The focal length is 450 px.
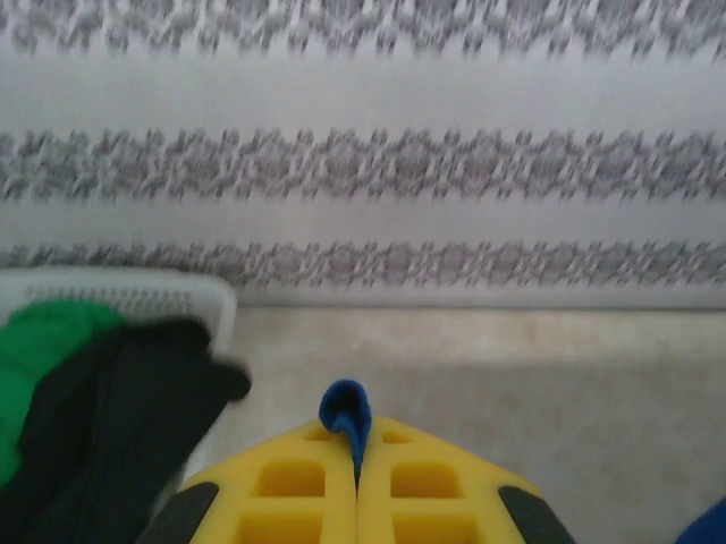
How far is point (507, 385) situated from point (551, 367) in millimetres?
58

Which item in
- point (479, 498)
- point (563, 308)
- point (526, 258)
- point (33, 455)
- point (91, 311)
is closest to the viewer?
point (479, 498)

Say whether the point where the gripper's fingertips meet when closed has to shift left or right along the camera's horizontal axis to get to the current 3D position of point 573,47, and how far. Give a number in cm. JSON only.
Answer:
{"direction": "right", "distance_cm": 15.0}

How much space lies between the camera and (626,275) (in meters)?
0.51

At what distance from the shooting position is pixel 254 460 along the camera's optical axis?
0.231 feet

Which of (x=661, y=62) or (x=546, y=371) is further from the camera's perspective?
(x=546, y=371)

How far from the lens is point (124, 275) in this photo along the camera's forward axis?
1.409 ft

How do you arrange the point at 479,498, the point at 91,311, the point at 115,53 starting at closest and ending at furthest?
the point at 479,498 → the point at 115,53 → the point at 91,311

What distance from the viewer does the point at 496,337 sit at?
517 mm

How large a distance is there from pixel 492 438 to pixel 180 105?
16.18 inches

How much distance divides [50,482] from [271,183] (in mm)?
280

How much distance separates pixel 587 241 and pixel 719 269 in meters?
0.18

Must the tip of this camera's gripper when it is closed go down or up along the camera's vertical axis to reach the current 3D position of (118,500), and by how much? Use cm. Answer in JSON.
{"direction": "down", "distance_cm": 11.1}

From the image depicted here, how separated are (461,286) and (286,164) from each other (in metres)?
0.25

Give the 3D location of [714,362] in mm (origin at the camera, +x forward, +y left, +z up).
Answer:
(502, -408, -98)

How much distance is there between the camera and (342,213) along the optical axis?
0.42 m

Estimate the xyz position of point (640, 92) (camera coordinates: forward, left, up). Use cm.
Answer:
(33.4, -21.6, 13.9)

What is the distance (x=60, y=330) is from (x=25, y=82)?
210mm

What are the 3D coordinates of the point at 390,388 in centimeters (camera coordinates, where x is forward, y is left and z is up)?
(47.5, -3.8, -12.0)

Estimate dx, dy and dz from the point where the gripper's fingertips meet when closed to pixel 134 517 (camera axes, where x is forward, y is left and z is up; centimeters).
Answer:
(19.7, 14.7, -12.5)

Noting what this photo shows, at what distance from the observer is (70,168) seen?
37.5cm

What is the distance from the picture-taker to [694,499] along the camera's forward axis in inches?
16.25

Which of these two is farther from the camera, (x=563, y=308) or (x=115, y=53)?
(x=563, y=308)

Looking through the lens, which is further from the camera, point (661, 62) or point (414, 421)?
point (414, 421)

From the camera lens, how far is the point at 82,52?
30.0 cm

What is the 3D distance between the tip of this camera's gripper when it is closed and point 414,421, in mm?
383

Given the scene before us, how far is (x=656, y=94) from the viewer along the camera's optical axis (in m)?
0.34
